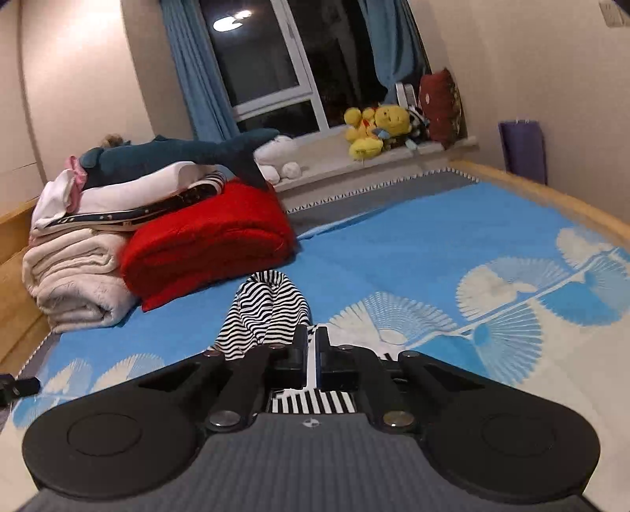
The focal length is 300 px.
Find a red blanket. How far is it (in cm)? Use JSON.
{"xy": [235, 233], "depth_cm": 81.8}
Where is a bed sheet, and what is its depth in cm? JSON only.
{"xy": [477, 278], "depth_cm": 56.6}
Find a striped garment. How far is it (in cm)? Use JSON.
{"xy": [267, 308], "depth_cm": 67.5}
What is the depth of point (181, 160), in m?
0.924
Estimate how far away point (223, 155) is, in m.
0.929
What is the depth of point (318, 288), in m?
0.731
